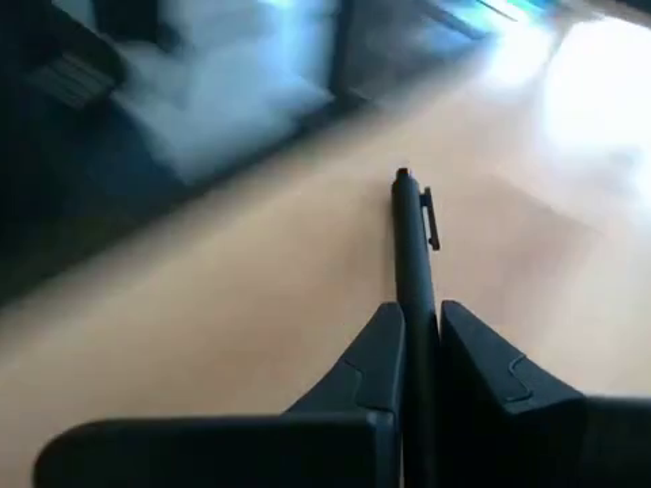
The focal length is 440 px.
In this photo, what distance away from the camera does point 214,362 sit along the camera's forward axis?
99 millimetres

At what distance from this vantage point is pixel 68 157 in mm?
136

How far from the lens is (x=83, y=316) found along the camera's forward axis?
0.333ft

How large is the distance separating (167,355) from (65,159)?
0.073 m

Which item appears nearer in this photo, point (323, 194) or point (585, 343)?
point (585, 343)

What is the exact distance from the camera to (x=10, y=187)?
12.5cm

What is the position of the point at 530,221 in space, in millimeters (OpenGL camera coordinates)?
(74, 8, -151)

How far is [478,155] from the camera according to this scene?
174 mm

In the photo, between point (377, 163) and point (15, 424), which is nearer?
point (15, 424)

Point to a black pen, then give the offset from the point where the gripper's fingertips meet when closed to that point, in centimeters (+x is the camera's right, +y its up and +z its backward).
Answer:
(410,244), offset (0.1, 1.9, -1.5)

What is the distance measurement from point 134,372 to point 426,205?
0.319 feet

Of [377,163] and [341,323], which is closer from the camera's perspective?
[341,323]

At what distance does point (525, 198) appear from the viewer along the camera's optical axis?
0.524 ft

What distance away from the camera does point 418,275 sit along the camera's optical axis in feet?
0.367

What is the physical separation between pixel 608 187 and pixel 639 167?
3.5 centimetres

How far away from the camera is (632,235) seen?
15.6 cm

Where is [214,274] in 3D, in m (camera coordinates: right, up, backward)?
(-0.027, -0.008, -0.115)

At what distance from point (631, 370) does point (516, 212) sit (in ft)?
0.210
